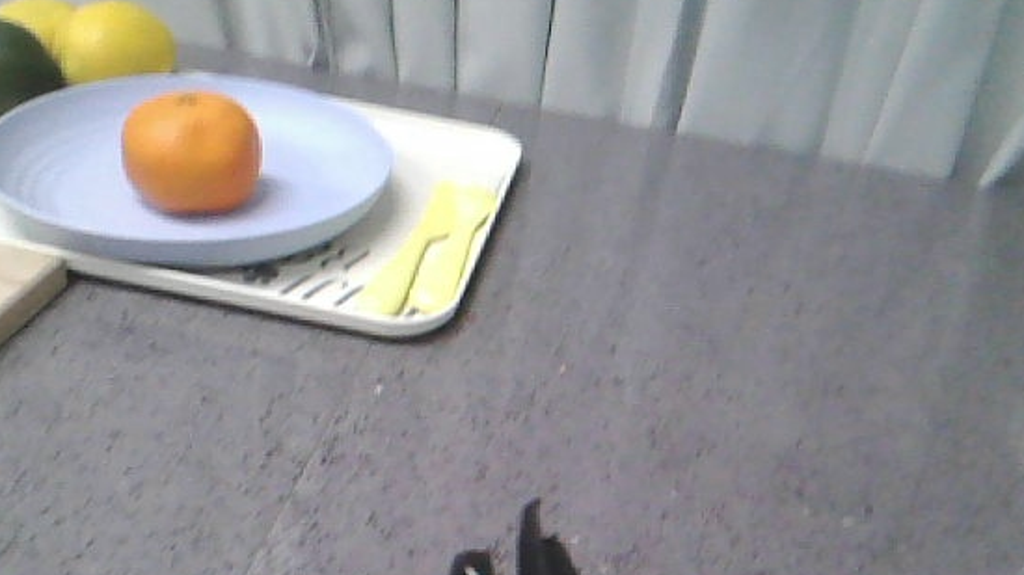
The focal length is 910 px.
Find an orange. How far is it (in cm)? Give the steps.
Location: (188, 142)
Edges: (190, 90), (190, 213)
Apparent span = 213 − 90 = 123 px
Physical span ≈ 6.7 cm
Depth = focal length × physical span / apparent span = 910 × 6.7 / 123 = 49.6 cm
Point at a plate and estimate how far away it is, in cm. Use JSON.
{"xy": [51, 166], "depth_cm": 55.9}
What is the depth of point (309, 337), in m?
0.453
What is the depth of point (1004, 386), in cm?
48.3
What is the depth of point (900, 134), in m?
0.696
